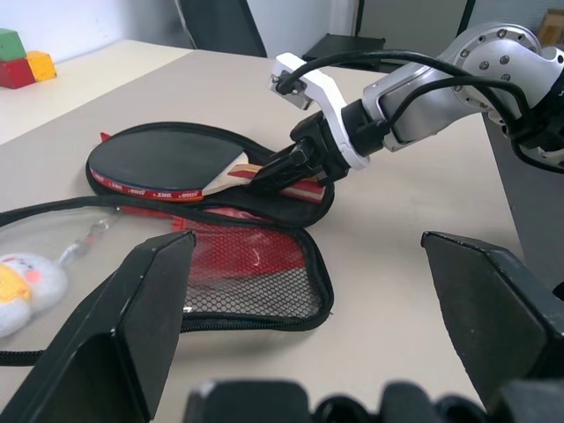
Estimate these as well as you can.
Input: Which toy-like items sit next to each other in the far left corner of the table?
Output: green, red and yellow blocks
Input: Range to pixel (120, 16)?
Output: 0.891 m
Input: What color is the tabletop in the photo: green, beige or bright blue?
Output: beige
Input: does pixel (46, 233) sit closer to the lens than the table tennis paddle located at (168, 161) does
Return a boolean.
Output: true
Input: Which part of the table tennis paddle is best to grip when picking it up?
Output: its handle
